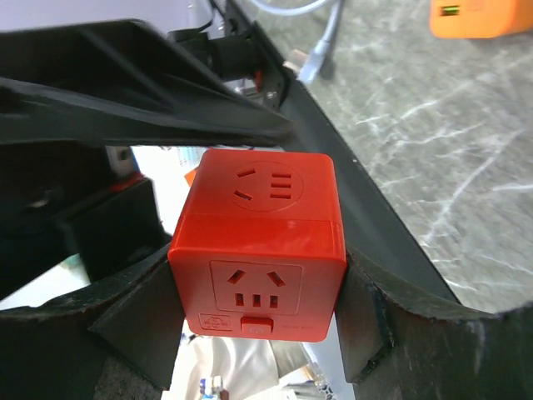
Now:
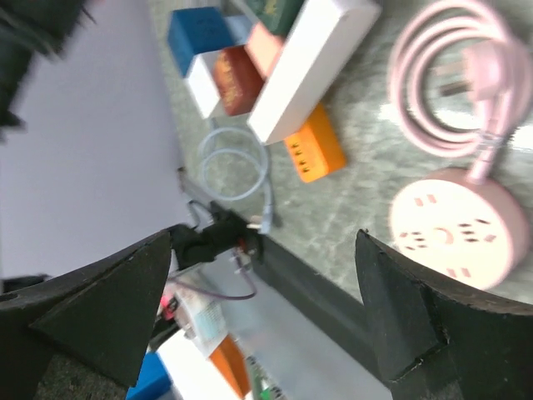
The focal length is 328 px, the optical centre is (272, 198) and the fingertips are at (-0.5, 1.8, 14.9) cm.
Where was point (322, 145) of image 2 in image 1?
out of view
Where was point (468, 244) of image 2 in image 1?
out of view
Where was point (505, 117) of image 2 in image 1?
out of view
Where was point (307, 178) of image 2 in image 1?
[441, 29]
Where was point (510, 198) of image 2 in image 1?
out of view
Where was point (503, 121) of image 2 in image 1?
out of view
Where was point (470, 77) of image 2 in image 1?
out of view
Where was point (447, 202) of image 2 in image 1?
out of view
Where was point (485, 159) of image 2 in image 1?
out of view
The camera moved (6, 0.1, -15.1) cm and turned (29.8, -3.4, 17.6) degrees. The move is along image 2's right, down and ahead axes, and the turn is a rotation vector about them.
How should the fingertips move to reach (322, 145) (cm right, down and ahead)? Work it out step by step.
In image 1: out of view, so can't triangulate
Estimated depth ~ 35.5 cm
Right of the camera = (x - centre x) * depth / focal length = (322 - 272) * 35.5 / 328 = 5.4 cm
Down from the camera = (y - centre y) * depth / focal length = (145 - 198) * 35.5 / 328 = -5.7 cm
From the fingertips = (right, down, depth) - fingertips = (5.4, -5.7, 35.5) - (-0.5, 1.8, 14.9) = (5.9, -7.5, 20.6) cm
If I closed now, would that point be between the fingertips? no
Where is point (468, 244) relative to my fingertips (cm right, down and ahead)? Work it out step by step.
In image 1: out of view, so can't triangulate
Estimated depth ~ 25.2 cm
Right of the camera ~ 15.2 cm
Down from the camera ~ 3.6 cm
From the fingertips = (right, down, depth) - fingertips = (15.2, 3.6, 25.2) - (-0.5, 1.8, 14.9) = (15.7, 1.8, 10.3) cm
If I closed now, would that point be between the fingertips? no
